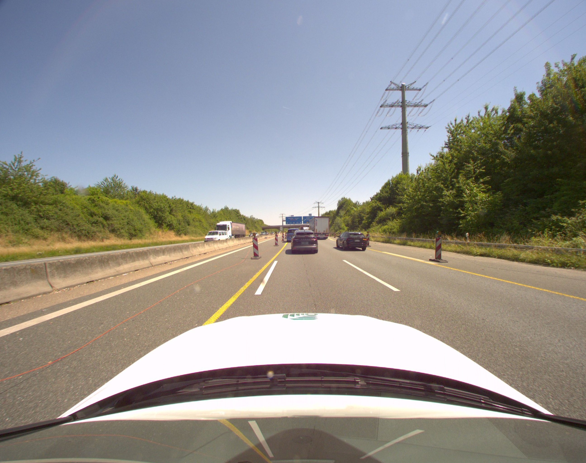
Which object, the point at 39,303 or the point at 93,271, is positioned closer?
the point at 39,303

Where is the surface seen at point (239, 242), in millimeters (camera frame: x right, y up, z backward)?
(-6862, -1496, -26192)

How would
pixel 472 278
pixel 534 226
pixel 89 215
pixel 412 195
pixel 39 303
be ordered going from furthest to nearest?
pixel 89 215, pixel 412 195, pixel 534 226, pixel 472 278, pixel 39 303

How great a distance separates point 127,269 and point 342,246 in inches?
551

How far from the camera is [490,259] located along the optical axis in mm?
11338

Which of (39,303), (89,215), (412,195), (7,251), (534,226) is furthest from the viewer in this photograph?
(89,215)

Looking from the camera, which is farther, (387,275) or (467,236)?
(467,236)

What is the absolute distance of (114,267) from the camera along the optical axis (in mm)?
7987

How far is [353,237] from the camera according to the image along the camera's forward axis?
16060 millimetres

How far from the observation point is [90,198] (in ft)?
119

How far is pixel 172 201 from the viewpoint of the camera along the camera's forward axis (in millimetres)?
60598

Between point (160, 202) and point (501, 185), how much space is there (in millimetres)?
56611

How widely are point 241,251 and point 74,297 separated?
37.4 feet

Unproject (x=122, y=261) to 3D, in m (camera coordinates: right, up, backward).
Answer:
(-6.72, -1.20, -8.46)

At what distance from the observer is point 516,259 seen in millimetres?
10834

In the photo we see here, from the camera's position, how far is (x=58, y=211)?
28.3 metres

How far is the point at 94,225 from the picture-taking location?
32.0 metres

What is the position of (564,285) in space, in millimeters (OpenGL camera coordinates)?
(7236, -1470, -5932)

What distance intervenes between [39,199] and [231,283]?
122 ft

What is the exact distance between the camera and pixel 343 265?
9.55 m

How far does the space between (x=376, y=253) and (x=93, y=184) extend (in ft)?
193

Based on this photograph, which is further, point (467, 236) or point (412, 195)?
point (412, 195)

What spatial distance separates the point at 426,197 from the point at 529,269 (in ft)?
58.1
